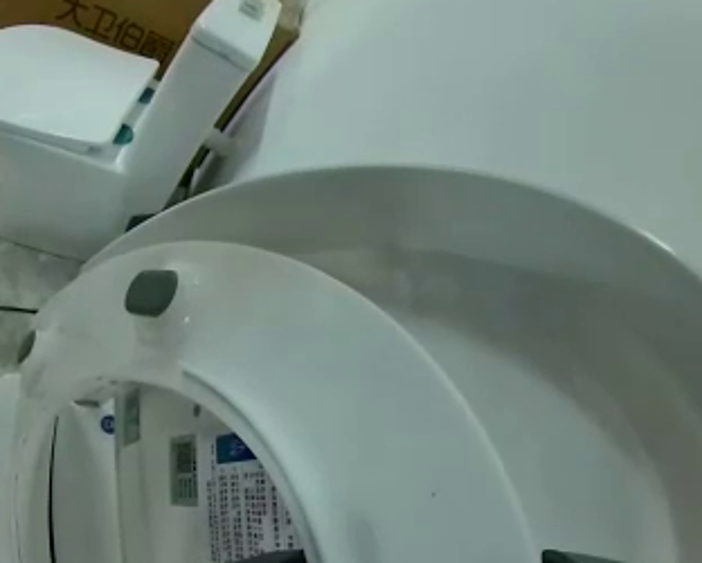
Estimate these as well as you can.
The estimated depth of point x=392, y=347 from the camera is 8.3 centimeters.
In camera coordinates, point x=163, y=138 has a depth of 62.7 centimeters.
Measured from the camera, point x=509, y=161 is 20.7 centimeters away.
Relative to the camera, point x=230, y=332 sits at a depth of 10.5 centimeters.
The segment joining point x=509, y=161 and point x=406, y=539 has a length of 21.9 centimeters.
